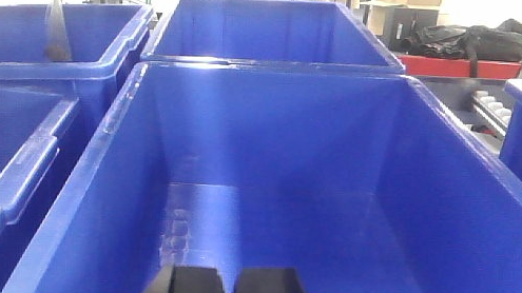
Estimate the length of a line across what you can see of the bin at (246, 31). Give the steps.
True size ≈ 33.7 cm
Opposite edges: (156, 26), (377, 39)
Apparent size = √((377 − 156)² + (39 − 26)²) = 221 px
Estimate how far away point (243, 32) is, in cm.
105.4
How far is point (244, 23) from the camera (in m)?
1.049
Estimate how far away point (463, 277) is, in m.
0.458
